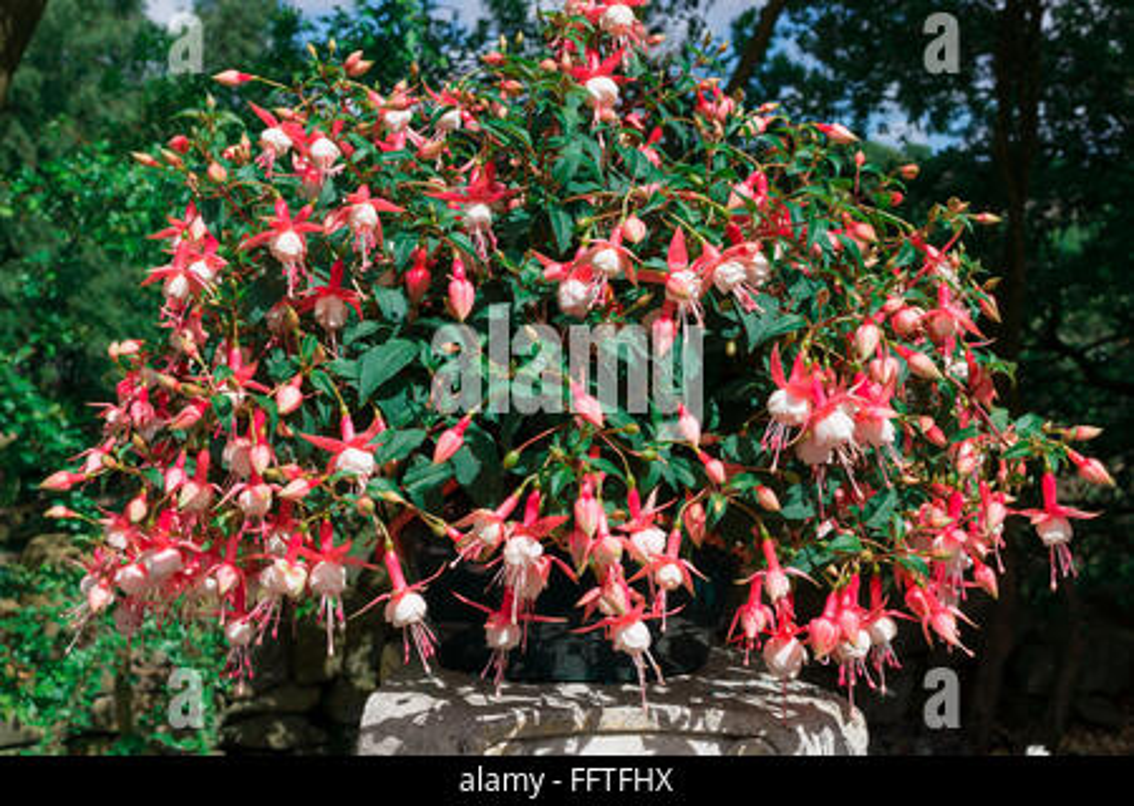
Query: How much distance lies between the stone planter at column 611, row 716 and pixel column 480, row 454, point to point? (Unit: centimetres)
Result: ~22.0 cm
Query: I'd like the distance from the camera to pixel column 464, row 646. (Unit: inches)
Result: ~37.0 in
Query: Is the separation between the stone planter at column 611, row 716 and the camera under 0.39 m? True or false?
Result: false
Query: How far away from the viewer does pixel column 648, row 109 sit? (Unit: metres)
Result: ~0.942 m
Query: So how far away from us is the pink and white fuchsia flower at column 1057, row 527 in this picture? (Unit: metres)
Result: ~0.824 m
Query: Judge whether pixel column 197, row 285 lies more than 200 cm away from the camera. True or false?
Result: false
